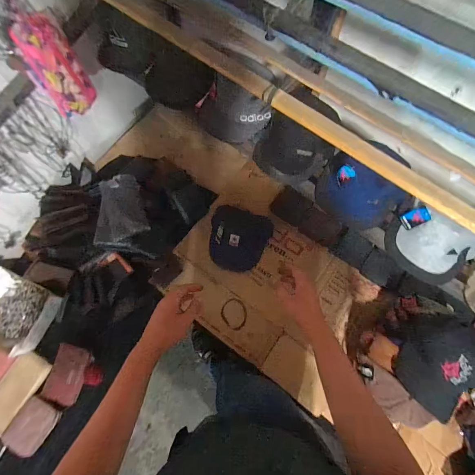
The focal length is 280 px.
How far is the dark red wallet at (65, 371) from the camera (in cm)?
77.5
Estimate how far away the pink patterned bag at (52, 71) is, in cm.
63.8
